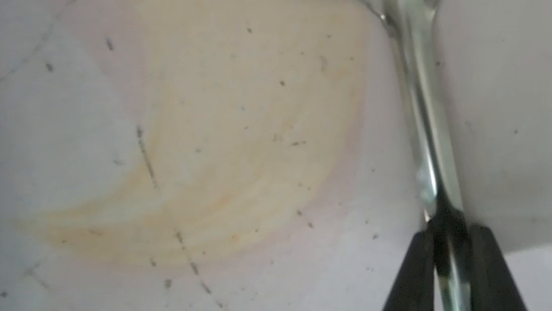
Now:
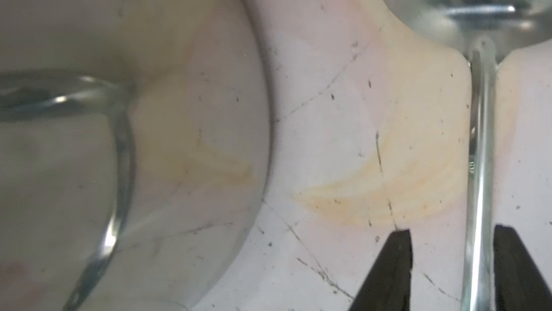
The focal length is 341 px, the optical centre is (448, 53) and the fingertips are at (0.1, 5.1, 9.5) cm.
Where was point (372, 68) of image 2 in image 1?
[109, 17]
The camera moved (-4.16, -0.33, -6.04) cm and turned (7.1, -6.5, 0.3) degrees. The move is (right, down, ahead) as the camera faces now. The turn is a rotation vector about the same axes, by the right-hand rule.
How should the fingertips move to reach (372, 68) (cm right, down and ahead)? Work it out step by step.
In image 1: (109, 17)
Lens distortion: small
Corrected for the turn = (109, 17) rotated by (-7.1, 6.5, -0.3) degrees = (180, 62)
Shift in x = 180 − 372 = -192 px
Pixels from centre = 180 − 448 = -268 px
Depth = (focal length × move right − pixels from centre × move ahead) ÷ shift = (341 × (-4.16) − (-268) × (-6.04)) ÷ (-192) = (-1418.56 − 1618.72) ÷ (-192) = -3037.28 ÷ (-192) = 15.8 cm
Right of the camera = (x − centre x) × depth ÷ focal length = (372 − 448) × 15.8 ÷ 341 = -3.5 cm
Down from the camera = (y − centre y) × depth ÷ focal length = (68 − 53) × 15.8 ÷ 341 = 0.7 cm
Offset = (right, down, depth) − fingertips = (-3.5, 0.7, 15.8) − (0.1, 5.1, 9.5) = (-3.6, -4.4, 6.3) cm
Would closing now pinch that exact spot? no
